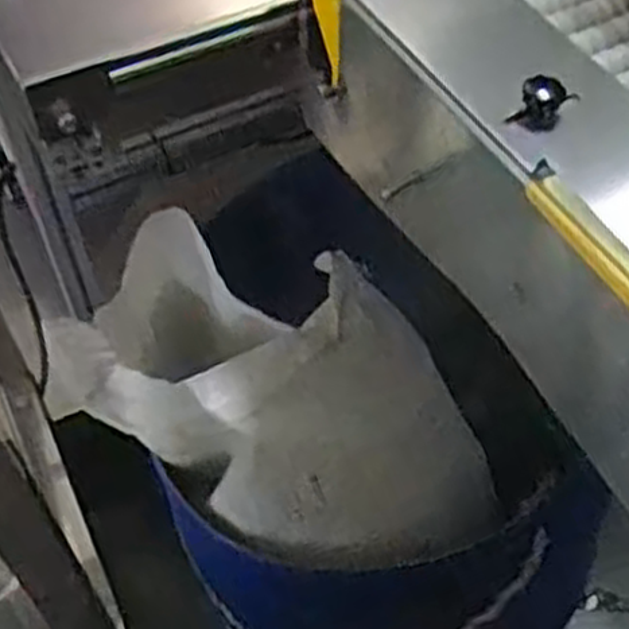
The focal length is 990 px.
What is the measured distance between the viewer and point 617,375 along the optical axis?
1089 millimetres

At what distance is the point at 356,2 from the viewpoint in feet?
2.16

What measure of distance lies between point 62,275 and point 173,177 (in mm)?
209

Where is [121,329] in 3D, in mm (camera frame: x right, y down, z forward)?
(-195, 16, 1018)

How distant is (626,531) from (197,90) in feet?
2.34

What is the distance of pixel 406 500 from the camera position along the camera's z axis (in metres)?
0.91

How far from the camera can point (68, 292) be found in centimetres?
130.5

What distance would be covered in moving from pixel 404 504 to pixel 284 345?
0.20m

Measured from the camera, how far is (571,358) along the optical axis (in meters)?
1.09

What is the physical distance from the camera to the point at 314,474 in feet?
2.80

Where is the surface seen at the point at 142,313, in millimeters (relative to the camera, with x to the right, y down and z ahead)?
(-176, -1, 1024)

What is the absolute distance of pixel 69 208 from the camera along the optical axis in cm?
119.9

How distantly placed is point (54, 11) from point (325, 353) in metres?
0.34

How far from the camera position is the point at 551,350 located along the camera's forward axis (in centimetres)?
108.9

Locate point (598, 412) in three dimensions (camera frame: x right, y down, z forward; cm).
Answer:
(32.3, 11.2, 111.5)

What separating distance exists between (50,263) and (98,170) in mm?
164

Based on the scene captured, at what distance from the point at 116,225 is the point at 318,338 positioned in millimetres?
485

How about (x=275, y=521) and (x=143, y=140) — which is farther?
(x=143, y=140)

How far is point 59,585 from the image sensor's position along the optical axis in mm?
837
